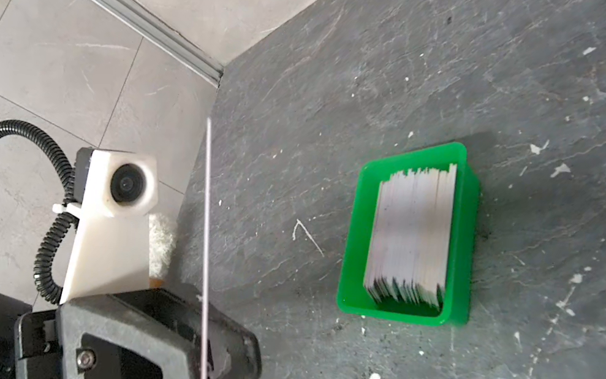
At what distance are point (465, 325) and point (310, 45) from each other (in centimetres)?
45.3

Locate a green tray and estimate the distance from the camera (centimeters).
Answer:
(353, 230), 38.8 centimeters

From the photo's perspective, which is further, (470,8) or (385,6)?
(385,6)

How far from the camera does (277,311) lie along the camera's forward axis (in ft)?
1.55

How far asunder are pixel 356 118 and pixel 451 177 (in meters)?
0.20

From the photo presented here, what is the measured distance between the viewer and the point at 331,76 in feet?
1.92

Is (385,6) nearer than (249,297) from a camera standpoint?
No

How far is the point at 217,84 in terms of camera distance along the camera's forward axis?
0.96 metres

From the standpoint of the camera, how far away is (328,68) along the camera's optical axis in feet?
1.96

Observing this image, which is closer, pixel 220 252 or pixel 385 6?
pixel 385 6

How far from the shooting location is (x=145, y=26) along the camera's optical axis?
2.743 ft

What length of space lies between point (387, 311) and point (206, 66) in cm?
74.2

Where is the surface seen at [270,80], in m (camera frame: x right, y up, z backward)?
(-0.063, 0.175, -0.716)

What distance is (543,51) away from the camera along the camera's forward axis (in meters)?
0.38

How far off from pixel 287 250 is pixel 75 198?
0.31 m

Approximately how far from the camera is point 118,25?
0.81 meters

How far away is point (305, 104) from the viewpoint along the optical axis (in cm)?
60.5

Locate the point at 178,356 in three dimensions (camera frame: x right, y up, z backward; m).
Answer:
(-0.045, -0.055, -0.140)
